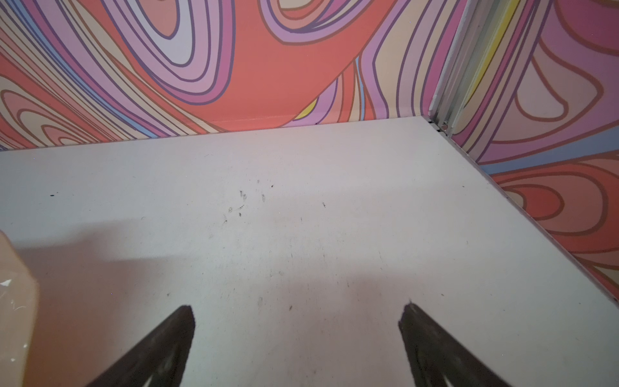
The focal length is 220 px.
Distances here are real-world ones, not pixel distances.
Euclidean the spot at [285, 15]–the spot at [253, 84]: 0.103 m
Euclidean the spot at [515, 273]–the spot at [78, 86]: 0.622 m
Euclidean the spot at [174, 291]–the spot at [194, 24]: 0.336 m
distance from camera to the spot at [194, 24]: 0.313 m
